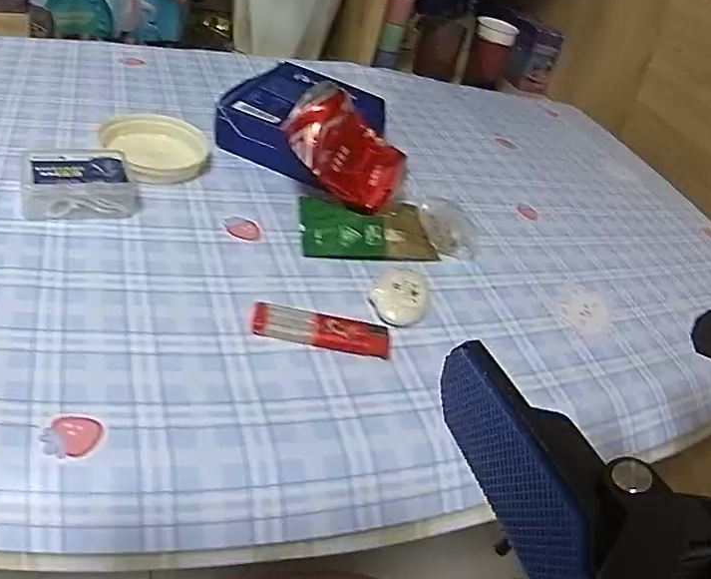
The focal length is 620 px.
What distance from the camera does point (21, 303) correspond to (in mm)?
311

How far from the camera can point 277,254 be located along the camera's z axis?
0.423m

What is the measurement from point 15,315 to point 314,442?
17.7 cm

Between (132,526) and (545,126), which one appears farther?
(545,126)

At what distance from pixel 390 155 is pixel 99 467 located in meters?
0.325

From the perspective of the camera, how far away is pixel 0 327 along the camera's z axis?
0.293 m

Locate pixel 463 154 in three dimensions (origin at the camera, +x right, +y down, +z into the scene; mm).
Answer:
(121, -141, 656)

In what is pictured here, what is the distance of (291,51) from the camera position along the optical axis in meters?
0.770

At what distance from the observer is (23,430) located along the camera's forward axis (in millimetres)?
254

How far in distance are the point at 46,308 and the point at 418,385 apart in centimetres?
22.1

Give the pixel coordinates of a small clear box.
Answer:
(81, 184)

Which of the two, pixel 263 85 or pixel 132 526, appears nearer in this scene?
pixel 132 526

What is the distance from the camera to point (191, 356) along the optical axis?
0.329 meters

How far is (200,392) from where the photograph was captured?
0.312 m

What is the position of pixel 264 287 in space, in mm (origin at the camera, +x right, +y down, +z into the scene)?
(-58, -2, 392)

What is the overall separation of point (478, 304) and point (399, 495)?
17.9 cm

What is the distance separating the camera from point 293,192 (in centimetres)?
49.2

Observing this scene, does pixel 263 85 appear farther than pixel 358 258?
Yes
